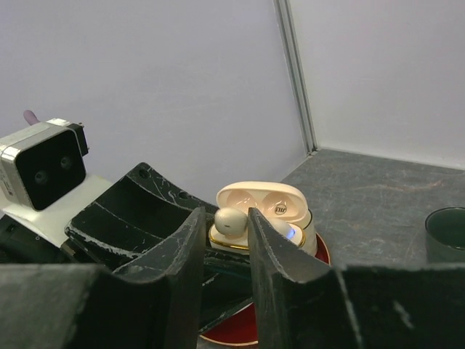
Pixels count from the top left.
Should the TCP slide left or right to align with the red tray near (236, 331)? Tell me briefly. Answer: Right!
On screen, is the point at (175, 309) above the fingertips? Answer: No.
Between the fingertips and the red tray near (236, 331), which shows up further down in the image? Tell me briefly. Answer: In the image, the red tray near (236, 331) appears further down.
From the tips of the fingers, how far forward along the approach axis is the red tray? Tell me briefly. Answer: Around 2.3 cm to go.
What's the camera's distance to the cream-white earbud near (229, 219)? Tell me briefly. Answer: Close to 14.9 cm.
